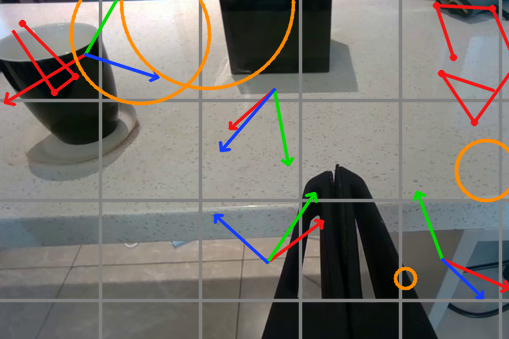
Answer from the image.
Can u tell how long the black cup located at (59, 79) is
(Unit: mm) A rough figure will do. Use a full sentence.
The real-world length of the black cup located at (59, 79) comes to approximately 118 millimetres.
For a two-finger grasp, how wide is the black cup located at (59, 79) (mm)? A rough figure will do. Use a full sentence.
The black cup located at (59, 79) measures 84 millimetres across.
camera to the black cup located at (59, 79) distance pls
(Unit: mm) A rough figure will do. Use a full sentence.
From where the picture was taken, the black cup located at (59, 79) is about 322 millimetres away.
